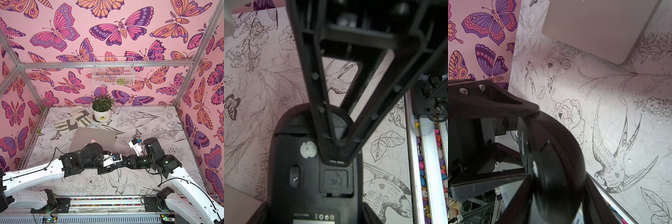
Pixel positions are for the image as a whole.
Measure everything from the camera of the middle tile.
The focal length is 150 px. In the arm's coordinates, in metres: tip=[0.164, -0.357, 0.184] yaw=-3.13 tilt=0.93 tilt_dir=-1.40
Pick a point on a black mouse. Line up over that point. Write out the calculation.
Black mouse: pixel (314, 191)
Where the gripper would land: (315, 210)
Gap right in the picture ≈ 0.003 m
Gap up in the picture ≈ 0.010 m
Picture right, in the arm's axes = (cos(yaw), sin(yaw)) = (cos(-3.13), sin(-3.13)) = (-1.000, -0.012)
Picture up, in the arm's axes = (-sin(yaw), cos(yaw)) = (0.012, -1.000)
Move = gap right × picture right + gap up × picture up = 0.003 × (-1.000, -0.012) + 0.010 × (0.012, -1.000) = (-0.003, -0.010) m
Target = tip + move = (0.164, -0.357) + (-0.003, -0.010) = (0.161, -0.367) m
Length of the move = √((-0.003)² + (-0.010)²) = 0.010 m
Lined up before moving (within 0.02 m)? 0.010 < 0.02, so yes
